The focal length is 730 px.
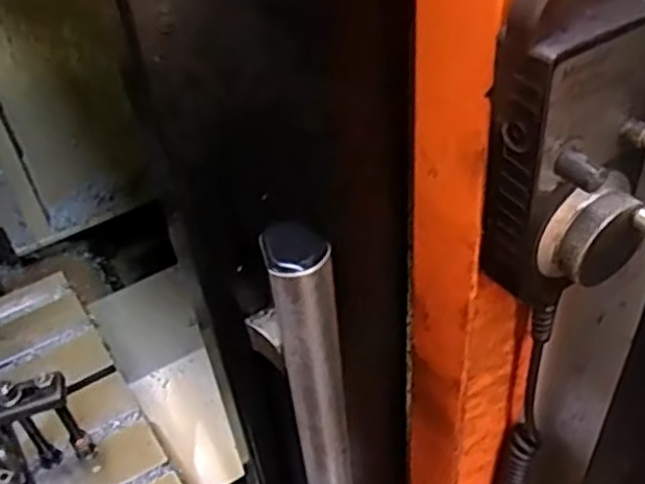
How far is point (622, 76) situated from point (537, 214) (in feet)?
0.209

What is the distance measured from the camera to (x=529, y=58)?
272 mm

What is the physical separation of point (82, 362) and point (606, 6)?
100.7cm

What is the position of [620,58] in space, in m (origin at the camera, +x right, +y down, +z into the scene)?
(0.116, -0.070, 0.285)

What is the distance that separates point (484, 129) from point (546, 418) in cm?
36.3

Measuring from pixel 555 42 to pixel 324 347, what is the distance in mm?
165

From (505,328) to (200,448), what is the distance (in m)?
0.789

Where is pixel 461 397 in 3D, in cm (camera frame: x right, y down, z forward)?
(8.6, 9.7, 43.9)

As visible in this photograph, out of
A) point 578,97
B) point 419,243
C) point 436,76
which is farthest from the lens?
point 419,243

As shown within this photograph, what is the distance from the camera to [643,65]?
11.61 inches

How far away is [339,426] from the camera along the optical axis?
1.269 ft

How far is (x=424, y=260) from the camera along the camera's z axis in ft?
1.349

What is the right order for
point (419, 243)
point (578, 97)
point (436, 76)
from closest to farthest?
point (578, 97) < point (436, 76) < point (419, 243)

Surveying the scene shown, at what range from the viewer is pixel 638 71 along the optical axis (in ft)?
0.971

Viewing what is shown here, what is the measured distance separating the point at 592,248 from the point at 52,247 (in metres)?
1.736

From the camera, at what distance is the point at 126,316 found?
1.350 meters

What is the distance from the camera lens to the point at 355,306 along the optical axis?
0.448 m

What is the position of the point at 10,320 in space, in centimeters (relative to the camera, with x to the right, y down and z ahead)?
(-50.5, 13.1, 119.5)

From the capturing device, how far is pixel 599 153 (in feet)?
1.039

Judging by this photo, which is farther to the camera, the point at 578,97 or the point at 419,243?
the point at 419,243

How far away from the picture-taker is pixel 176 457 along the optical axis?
1.021 meters

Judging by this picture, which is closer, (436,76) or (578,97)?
(578,97)
